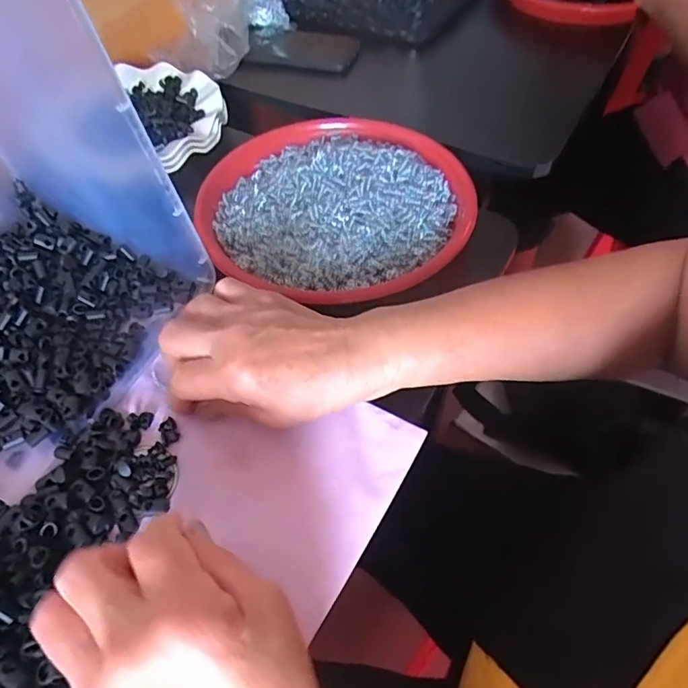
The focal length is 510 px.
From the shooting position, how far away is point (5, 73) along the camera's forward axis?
0.324m

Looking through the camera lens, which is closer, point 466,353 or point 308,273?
point 466,353

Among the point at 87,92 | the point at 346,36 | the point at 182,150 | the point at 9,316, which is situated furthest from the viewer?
the point at 346,36

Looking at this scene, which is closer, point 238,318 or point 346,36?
point 238,318

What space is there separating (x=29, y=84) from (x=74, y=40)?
5.8 cm

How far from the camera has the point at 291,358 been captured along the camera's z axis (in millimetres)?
302

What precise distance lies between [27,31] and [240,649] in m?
0.343

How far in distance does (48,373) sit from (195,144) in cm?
26.5

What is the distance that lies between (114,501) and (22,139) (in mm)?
264

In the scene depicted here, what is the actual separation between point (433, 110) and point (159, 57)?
35.4 cm

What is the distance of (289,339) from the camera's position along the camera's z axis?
0.306 metres

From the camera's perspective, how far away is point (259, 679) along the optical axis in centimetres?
19.2

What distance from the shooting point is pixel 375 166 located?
0.463 meters

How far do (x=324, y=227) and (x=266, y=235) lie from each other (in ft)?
0.162

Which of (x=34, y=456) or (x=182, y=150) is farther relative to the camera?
(x=182, y=150)

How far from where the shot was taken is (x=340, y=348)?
0.310 m

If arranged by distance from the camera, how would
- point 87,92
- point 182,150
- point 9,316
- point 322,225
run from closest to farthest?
point 87,92 < point 9,316 < point 322,225 < point 182,150

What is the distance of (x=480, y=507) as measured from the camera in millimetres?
561

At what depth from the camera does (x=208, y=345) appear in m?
0.309

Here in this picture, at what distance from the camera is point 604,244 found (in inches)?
40.77

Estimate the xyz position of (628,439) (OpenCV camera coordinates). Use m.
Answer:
(0.294, 0.099, 0.529)

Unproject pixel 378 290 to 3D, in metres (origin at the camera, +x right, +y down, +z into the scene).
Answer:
(0.026, -0.040, 0.383)

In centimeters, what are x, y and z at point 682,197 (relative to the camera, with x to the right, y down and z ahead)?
(46.1, -20.0, 69.9)
